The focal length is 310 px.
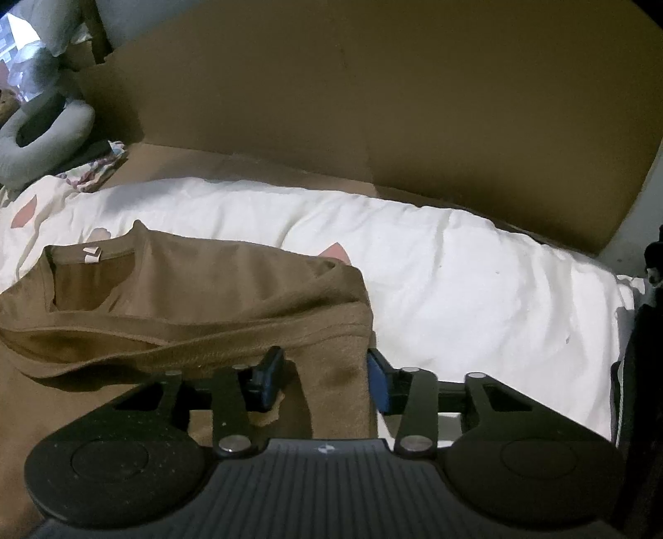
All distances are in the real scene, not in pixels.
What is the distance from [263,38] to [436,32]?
0.507ft

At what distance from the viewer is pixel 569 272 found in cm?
17.6

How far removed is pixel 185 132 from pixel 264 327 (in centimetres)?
41.0

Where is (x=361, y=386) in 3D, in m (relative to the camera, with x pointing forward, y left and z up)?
(0.137, -0.014, -0.047)

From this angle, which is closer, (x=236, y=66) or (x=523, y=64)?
(x=523, y=64)

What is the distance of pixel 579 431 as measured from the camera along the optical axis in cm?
4.9

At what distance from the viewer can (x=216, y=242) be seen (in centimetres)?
23.5

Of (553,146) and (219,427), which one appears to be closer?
(219,427)

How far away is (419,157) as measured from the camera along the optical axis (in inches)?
9.18

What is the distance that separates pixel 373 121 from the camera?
0.228 metres

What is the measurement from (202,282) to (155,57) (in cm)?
36.0

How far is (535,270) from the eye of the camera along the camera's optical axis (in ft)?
0.580

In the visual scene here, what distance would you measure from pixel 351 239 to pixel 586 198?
0.184 metres

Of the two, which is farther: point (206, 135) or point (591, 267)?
point (206, 135)

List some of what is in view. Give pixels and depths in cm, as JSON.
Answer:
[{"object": "bed", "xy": [476, 270], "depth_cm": 18.7}]

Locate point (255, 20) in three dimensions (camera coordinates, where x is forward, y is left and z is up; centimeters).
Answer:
(19.1, 6.5, 22.7)

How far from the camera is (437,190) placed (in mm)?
251

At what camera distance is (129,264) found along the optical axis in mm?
245
